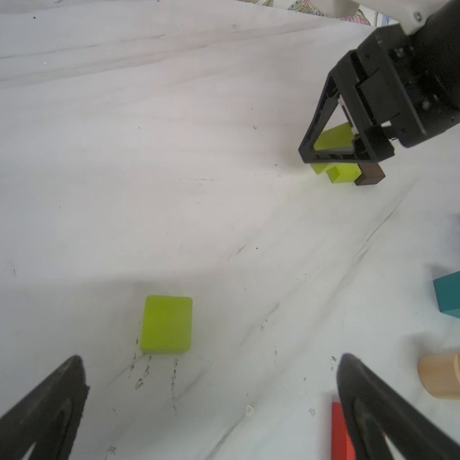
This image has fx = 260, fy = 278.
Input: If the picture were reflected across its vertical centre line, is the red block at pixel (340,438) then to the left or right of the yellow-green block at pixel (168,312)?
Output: Left.
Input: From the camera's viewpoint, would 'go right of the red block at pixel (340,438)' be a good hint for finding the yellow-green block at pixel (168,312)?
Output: No.
